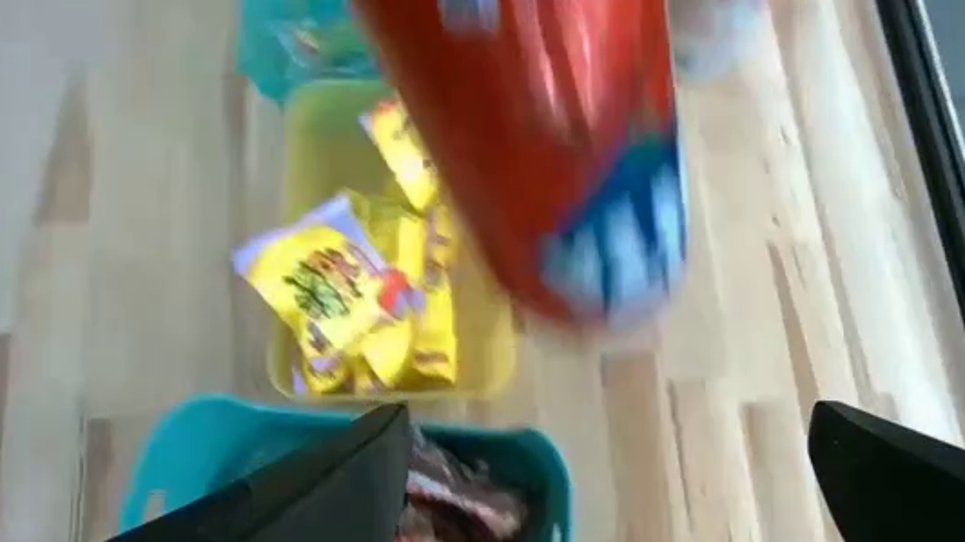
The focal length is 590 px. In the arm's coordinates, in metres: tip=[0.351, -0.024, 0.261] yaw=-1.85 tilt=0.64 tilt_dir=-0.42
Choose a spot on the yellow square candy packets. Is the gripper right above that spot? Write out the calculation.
Yellow square candy packets: pixel (345, 289)
Going straight down, the gripper lands at: (541, 469)
Error right in the picture ≈ -0.107 m
Error up in the picture ≈ 0.092 m
Picture right, in the arm's axes = (cos(yaw), sin(yaw)) = (cos(-1.85), sin(-1.85)) = (-0.276, -0.961)
Picture up, in the arm's axes = (-sin(yaw), cos(yaw)) = (0.961, -0.276)
Move = error right · picture right + error up · picture up = -0.107 · (-0.276, -0.961) + 0.092 · (0.961, -0.276) = (0.118, 0.077) m
Goal = tip + move = (0.351, -0.024) + (0.118, 0.077) = (0.469, 0.053) m
Length of the move = √(0.118² + 0.077²) = 0.141 m
Lined up (within 0.02 m)? 0.141 ≥ 0.02, so no
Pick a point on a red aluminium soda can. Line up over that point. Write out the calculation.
Red aluminium soda can: pixel (554, 147)
Going straight down, the gripper lands at: (541, 469)
Error right in the picture ≈ -0.015 m (measured in the arm's xy plane; from this camera angle, the point appears right of the landing spot)
Error up in the picture ≈ 0.051 m
Picture right, in the arm's axes = (cos(yaw), sin(yaw)) = (cos(-1.85), sin(-1.85)) = (-0.276, -0.961)
Picture up, in the arm's axes = (-sin(yaw), cos(yaw)) = (0.961, -0.276)
Move = error right · picture right + error up · picture up = -0.015 · (-0.276, -0.961) + 0.051 · (0.961, -0.276) = (0.053, 0.000) m
Goal = tip + move = (0.351, -0.024) + (0.053, 0.000) = (0.404, -0.024) m
Length of the move = √(0.053² + 0.000²) = 0.053 m
Lined up before moving (within 0.02 m)? 0.053 ≥ 0.02, so no
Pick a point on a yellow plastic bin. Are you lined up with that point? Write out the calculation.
Yellow plastic bin: pixel (298, 173)
Going straight down, the gripper lands at: (541, 469)
Error right in the picture ≈ -0.144 m
Error up in the picture ≈ 0.166 m
Picture right, in the arm's axes = (cos(yaw), sin(yaw)) = (cos(-1.85), sin(-1.85)) = (-0.276, -0.961)
Picture up, in the arm's axes = (-sin(yaw), cos(yaw)) = (0.961, -0.276)
Move = error right · picture right + error up · picture up = -0.144 · (-0.276, -0.961) + 0.166 · (0.961, -0.276) = (0.199, 0.093) m
Goal = tip + move = (0.351, -0.024) + (0.199, 0.093) = (0.550, 0.069) m
Length of the move = √(0.199² + 0.093²) = 0.220 m
Lined up (within 0.02 m)? 0.220 ≥ 0.02, so no
